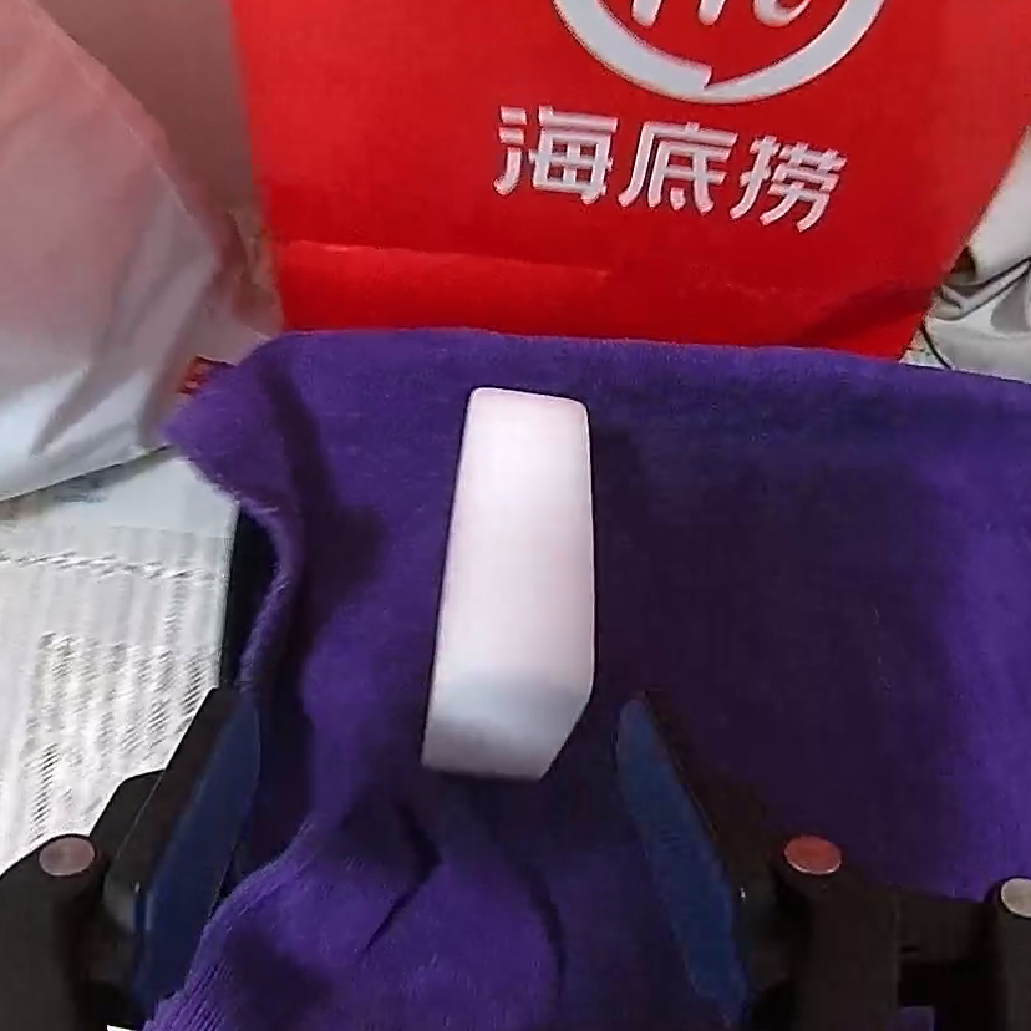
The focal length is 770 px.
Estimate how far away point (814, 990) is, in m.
0.055
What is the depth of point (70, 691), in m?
0.192
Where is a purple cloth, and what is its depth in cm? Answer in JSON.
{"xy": [447, 970], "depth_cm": 15.2}
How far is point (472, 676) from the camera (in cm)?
14.3
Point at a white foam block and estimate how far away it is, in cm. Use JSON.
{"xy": [516, 615], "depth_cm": 14.9}
